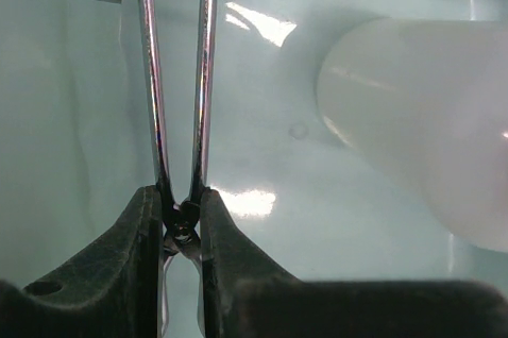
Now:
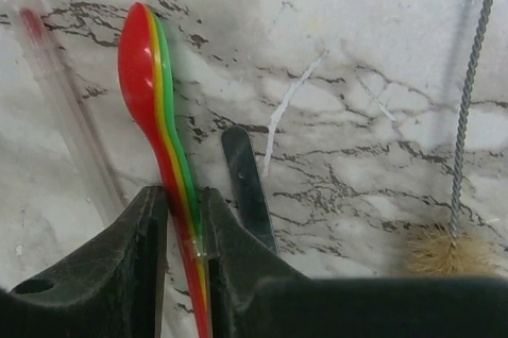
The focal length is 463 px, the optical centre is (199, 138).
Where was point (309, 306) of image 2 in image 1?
on the gripper
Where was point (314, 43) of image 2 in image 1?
out of view
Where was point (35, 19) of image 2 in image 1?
out of view
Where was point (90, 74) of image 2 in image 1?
out of view
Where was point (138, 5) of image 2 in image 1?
out of view
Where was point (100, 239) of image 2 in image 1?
on the gripper
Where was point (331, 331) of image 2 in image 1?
on the gripper
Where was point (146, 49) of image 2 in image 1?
out of view
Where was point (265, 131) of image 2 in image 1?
out of view
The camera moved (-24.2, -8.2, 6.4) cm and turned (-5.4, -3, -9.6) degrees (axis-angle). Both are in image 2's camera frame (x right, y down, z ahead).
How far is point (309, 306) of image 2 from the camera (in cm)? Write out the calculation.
Same point in image 1: it moves with the camera, so can't triangulate
Depth ≈ 3.3 cm
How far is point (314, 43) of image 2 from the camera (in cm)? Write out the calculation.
Same point in image 1: out of view, so can't triangulate
Depth ≈ 13.1 cm
